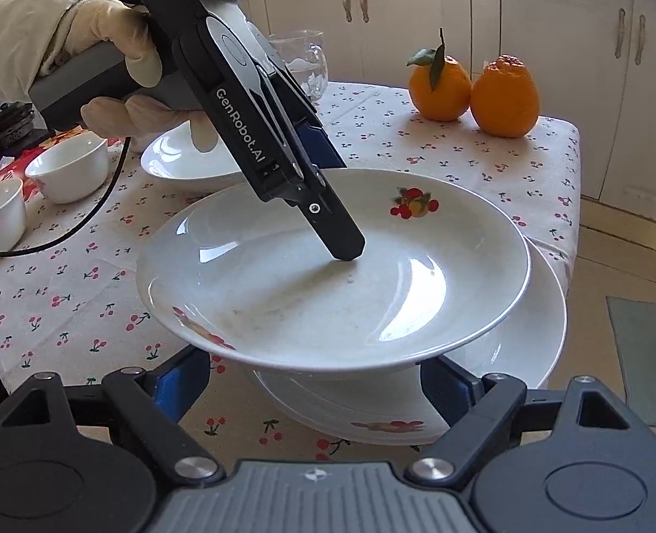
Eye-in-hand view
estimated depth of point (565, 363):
30 in.
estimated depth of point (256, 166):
6 in.
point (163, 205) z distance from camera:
14 in.
